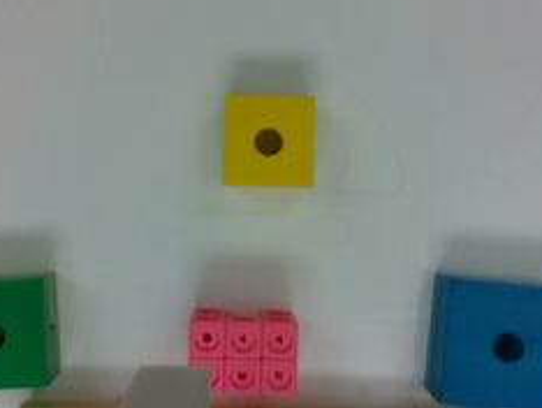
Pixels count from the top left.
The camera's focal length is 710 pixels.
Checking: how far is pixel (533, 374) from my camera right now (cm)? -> The depth is 39.9 cm.
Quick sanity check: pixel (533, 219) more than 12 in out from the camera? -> yes
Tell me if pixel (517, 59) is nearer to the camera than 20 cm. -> no
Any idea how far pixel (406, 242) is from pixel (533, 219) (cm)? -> Estimated: 7.5 cm.
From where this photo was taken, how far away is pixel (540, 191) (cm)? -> Pixel (540, 191) sits about 42.2 cm away.
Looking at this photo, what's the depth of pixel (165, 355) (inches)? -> That's 16.3 in.
